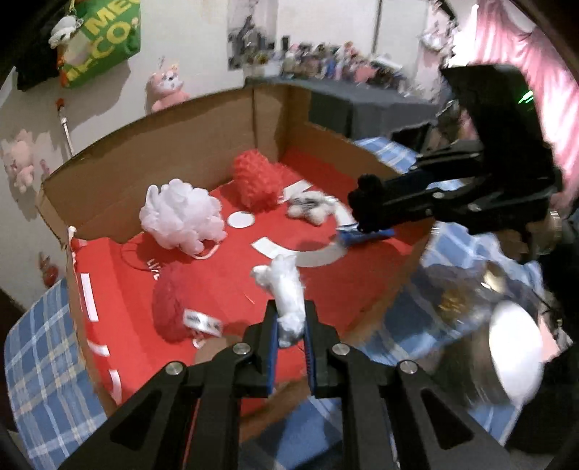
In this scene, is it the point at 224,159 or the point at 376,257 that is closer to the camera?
the point at 376,257

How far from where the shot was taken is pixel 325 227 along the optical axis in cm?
26.8

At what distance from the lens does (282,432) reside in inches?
5.10

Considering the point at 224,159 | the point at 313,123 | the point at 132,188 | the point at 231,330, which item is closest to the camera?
the point at 231,330

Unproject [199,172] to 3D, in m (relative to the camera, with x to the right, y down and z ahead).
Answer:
(-0.119, -0.105, 0.264)

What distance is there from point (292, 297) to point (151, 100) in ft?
3.573

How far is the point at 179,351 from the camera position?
16.6 centimetres

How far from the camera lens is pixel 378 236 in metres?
0.256

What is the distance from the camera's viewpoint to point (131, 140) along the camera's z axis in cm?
17.0

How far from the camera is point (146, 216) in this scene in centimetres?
18.2

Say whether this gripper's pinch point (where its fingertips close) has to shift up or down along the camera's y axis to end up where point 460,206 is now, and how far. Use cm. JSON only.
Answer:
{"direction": "up", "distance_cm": 6.2}

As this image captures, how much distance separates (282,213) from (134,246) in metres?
0.199

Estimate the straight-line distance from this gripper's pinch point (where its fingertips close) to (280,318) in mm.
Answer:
28

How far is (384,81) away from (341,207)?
144.1 centimetres

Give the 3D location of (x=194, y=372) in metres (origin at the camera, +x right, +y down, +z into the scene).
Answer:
(-0.035, 0.045, 0.068)

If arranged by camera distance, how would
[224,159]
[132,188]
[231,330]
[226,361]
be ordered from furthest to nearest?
[224,159] → [132,188] → [231,330] → [226,361]

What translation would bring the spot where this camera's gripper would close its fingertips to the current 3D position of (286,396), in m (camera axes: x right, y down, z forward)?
(-0.002, 0.066, 0.000)

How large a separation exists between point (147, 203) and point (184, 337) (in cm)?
13.1

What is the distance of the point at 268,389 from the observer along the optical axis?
0.066 meters

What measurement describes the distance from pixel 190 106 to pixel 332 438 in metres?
0.356

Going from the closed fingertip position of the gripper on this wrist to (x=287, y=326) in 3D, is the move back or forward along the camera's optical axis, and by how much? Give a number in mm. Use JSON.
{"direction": "back", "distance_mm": 30}

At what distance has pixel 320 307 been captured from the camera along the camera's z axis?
0.202 meters

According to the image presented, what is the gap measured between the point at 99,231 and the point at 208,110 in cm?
19.7

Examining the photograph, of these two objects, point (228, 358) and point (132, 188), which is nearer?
point (228, 358)

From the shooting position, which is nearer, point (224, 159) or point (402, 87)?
point (224, 159)

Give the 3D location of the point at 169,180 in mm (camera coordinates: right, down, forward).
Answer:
(-150, -88, 237)

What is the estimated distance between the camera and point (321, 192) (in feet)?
1.037
